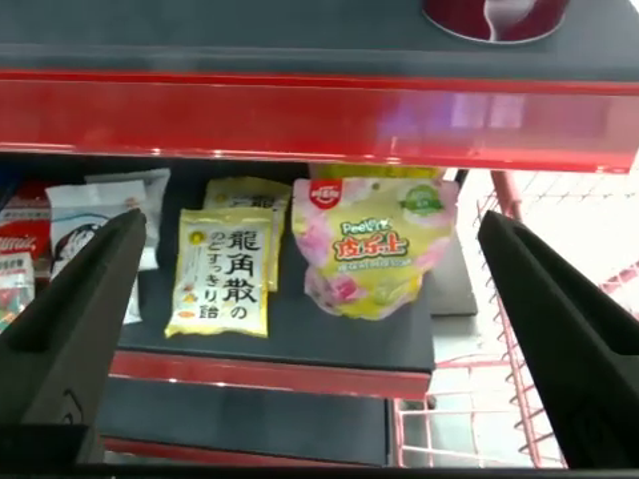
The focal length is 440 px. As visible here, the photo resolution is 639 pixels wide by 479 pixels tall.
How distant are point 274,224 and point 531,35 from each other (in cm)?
46.2

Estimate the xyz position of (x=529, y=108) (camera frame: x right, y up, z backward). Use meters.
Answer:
(0.090, 0.057, -0.199)

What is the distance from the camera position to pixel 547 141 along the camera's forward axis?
0.21 m

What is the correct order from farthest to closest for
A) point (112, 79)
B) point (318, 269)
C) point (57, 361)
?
1. point (318, 269)
2. point (112, 79)
3. point (57, 361)

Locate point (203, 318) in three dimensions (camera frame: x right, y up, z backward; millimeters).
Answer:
(-149, -101, -544)

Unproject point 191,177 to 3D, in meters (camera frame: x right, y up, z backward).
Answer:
(-0.208, 0.099, -0.689)

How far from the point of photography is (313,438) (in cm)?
85.8

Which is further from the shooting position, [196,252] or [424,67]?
[196,252]

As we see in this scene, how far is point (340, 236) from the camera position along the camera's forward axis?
47.6 cm

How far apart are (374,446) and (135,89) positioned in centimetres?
83.4

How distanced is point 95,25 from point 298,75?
4.11 inches

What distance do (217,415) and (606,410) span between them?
893 millimetres

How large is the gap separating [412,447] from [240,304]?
19.71 inches

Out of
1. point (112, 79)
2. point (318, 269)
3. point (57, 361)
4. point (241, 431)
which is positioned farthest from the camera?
point (241, 431)

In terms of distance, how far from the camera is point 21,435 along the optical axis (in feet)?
0.19

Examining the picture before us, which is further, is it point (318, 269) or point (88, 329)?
point (318, 269)

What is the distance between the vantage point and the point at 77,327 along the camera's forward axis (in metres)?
0.08

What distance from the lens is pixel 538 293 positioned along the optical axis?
100 mm

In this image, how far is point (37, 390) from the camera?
0.06 m

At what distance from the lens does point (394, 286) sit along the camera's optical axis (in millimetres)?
526

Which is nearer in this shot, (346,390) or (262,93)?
(262,93)

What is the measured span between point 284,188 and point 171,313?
252mm

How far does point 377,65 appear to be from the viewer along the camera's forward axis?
0.19 metres
